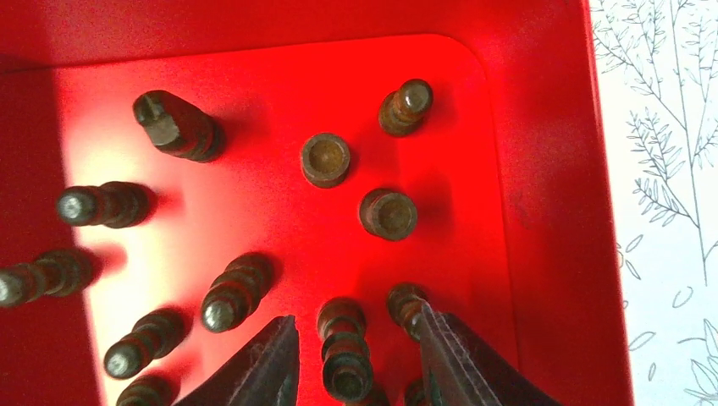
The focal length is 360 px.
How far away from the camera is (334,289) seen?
0.13m

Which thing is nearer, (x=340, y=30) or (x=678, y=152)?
(x=340, y=30)

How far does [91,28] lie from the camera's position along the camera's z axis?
0.10 metres

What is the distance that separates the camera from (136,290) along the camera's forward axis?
0.418 feet

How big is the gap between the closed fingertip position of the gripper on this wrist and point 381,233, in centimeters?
2.8

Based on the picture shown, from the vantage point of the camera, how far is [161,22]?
0.10 meters

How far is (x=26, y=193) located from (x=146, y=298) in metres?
0.05

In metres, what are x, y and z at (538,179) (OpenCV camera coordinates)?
(0.053, -0.008, 0.109)

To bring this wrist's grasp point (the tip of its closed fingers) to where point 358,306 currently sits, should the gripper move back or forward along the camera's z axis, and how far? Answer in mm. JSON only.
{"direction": "forward", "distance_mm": 37}

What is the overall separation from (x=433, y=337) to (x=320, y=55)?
10.2 centimetres

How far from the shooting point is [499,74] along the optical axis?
124 mm

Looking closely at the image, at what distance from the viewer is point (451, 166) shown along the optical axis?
13.5 centimetres

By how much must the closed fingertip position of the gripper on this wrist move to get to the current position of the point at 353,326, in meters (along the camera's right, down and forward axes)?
(-0.004, 0.004, 0.020)

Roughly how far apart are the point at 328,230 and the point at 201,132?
0.174 ft

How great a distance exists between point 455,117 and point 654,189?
0.287 ft

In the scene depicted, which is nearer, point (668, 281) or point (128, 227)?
point (128, 227)

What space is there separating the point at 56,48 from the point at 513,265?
0.17 meters

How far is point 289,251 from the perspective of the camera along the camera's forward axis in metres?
0.13

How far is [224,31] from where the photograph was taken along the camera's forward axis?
0.11m

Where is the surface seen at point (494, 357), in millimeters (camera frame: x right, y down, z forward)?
(25, 28, 67)

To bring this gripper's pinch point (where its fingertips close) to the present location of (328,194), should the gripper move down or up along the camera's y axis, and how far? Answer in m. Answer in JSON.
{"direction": "up", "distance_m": 0.038}

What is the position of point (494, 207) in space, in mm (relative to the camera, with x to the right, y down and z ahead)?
(51, 1, 137)

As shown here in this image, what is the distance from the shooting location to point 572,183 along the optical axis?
3.61 inches

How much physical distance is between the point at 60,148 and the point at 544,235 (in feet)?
0.53
